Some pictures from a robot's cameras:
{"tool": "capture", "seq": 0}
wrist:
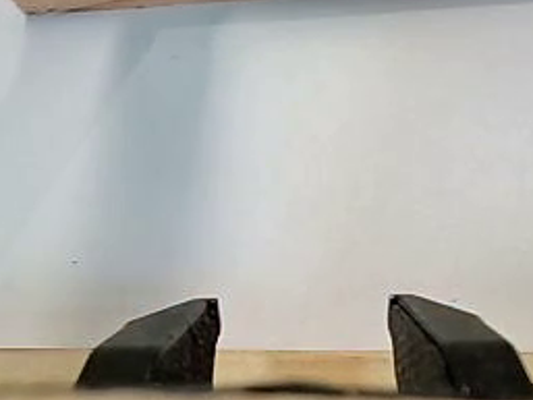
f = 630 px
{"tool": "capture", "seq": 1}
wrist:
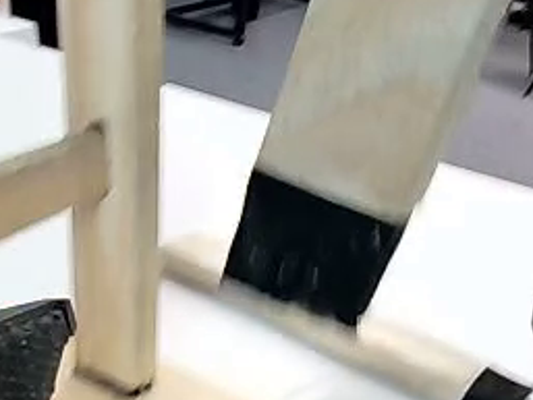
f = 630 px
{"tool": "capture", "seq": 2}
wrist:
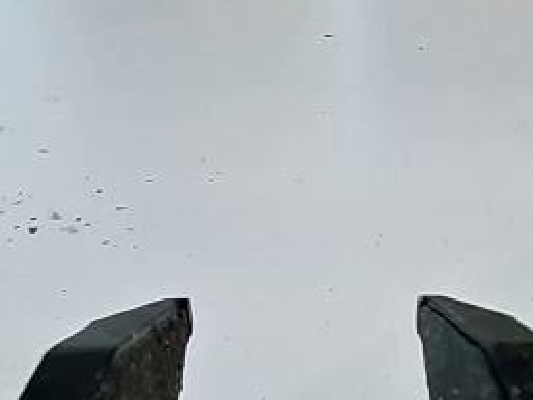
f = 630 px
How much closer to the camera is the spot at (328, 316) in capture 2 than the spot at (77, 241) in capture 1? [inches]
4.2

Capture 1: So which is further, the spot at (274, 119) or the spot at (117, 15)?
spot at (117, 15)

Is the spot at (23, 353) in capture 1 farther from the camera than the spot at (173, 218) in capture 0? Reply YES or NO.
NO

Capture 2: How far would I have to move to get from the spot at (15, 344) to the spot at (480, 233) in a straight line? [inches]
5.3

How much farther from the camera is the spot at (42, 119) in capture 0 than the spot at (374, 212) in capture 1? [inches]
3.5

